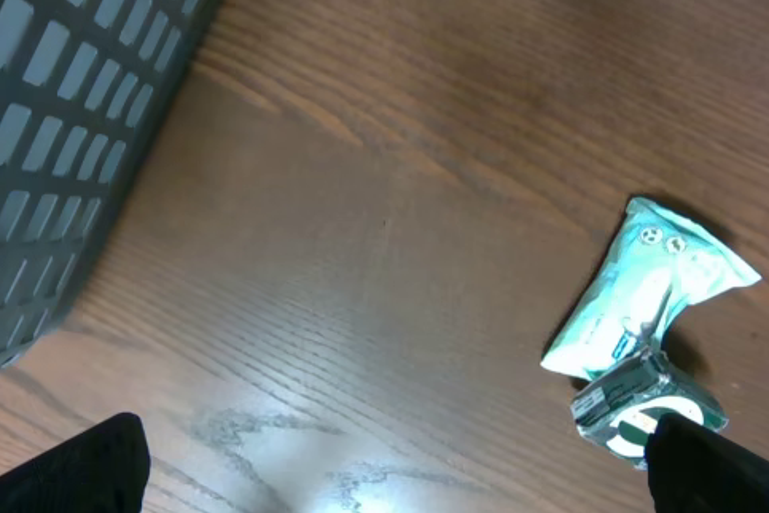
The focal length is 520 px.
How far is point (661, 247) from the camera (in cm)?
31.1
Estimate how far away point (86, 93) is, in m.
0.236
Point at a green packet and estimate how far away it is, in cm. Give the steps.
Pixel: (645, 389)
Endpoints: (602, 445), (692, 379)
Size in the image = √((692 − 602)² + (445 − 379)²) = 112 px
Physical size ≈ 6.5 cm
Depth = focal length × physical size / size in the image = 520 × 6.5 / 112 = 30.2 cm
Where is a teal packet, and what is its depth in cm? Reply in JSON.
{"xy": [669, 268], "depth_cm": 31.0}
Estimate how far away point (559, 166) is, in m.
0.338
